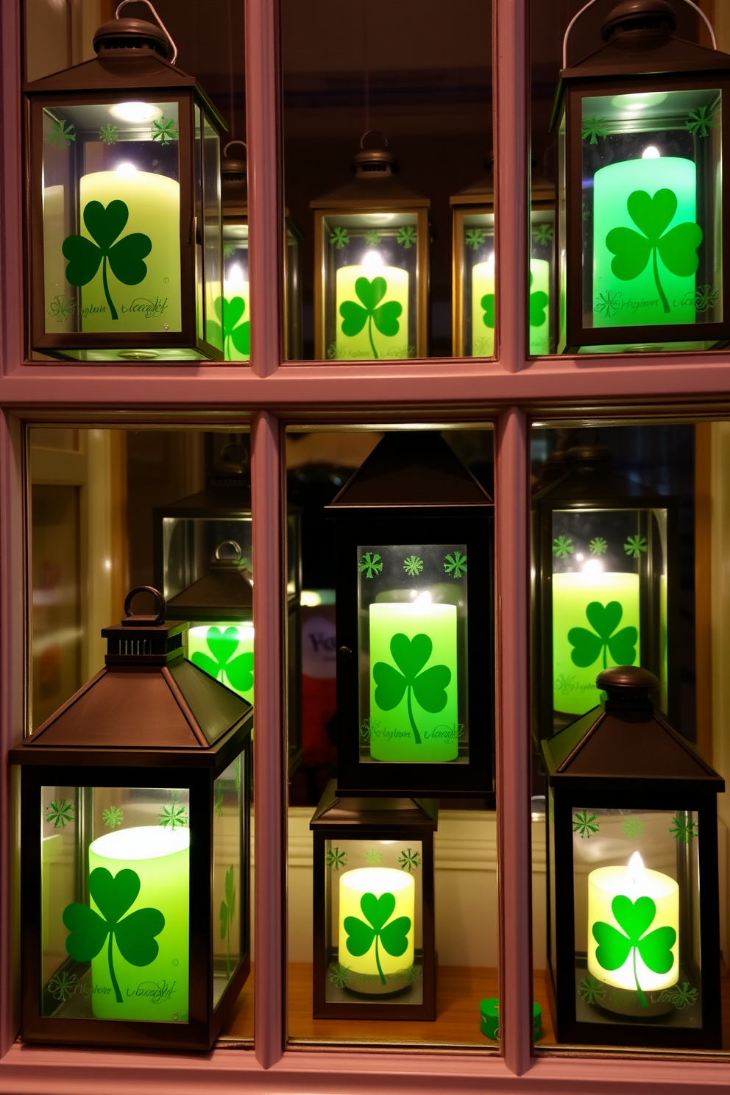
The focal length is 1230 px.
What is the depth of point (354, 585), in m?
0.932
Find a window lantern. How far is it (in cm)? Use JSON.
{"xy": [135, 850], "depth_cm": 90.8}
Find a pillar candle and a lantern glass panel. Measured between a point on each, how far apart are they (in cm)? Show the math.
Pillar candle: pixel (172, 940), depth ≈ 89.2 cm
Lantern glass panel: pixel (651, 208), depth ≈ 88.7 cm
Offset across the image ≈ 63.4 cm
Depth offset = 89.2 - 88.7 = 0.5 cm
Straight-line distance = sqrt(offset across the image^2 + depth offset^2) = sqrt(63.4^2 + 0.5^2) = 63.4 cm
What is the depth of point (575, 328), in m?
0.896
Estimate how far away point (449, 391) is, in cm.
89.0
